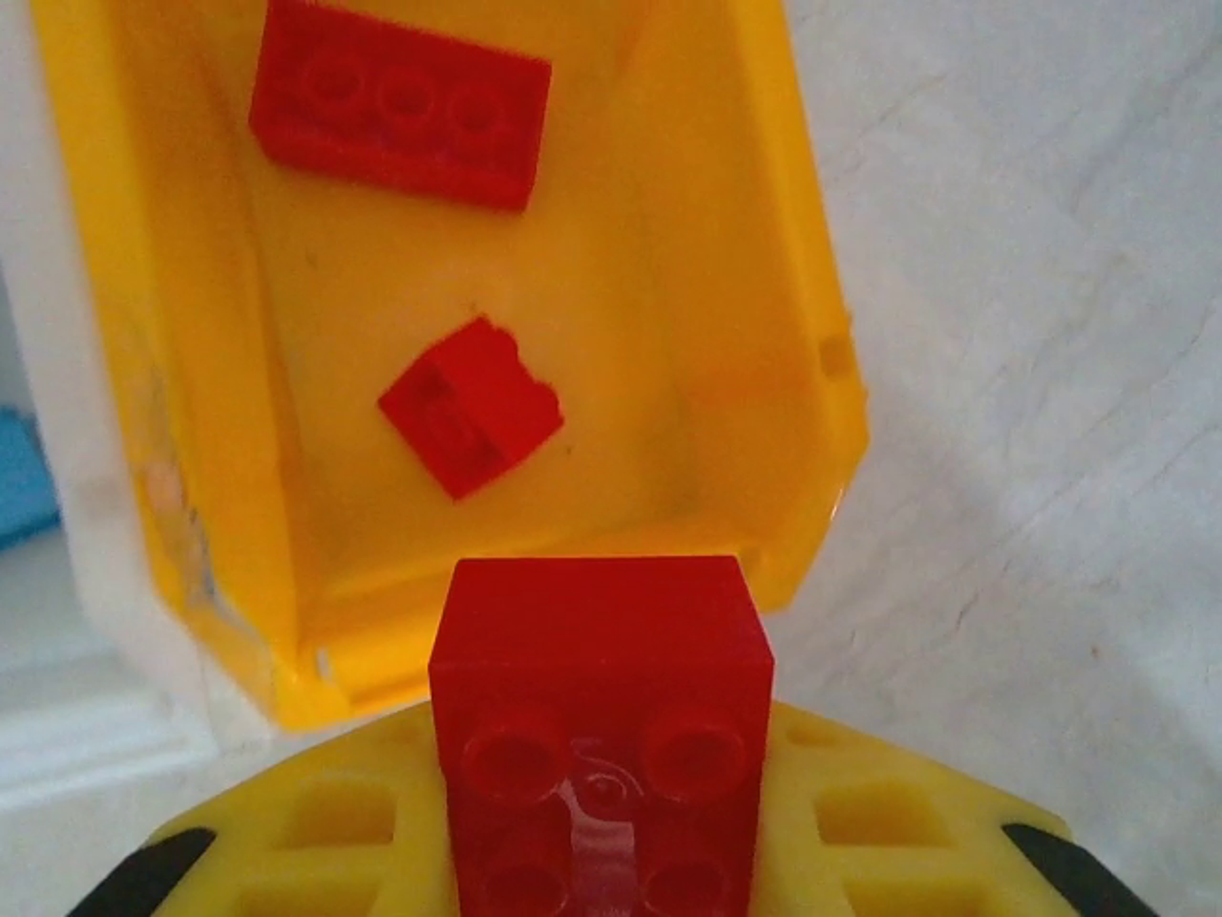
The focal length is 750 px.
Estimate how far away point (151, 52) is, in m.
0.127
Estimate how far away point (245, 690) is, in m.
0.141
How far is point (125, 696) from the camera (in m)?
0.143
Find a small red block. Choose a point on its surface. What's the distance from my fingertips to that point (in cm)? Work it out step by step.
Where the fingertips would meet: pixel (606, 744), depth ≈ 9.3 cm
Small red block: pixel (363, 96), depth ≈ 17.0 cm
Ahead = object depth − fingertip depth = 17.0 − 9.3 = 7.7 cm
Right of the fingertips ≈ -5.5 cm
Down from the fingertips ≈ -11.8 cm
Total distance = √(ahead² + right² + down²) = √(7.7² + (-5.5)² + (-11.8)²) = 15.1 cm
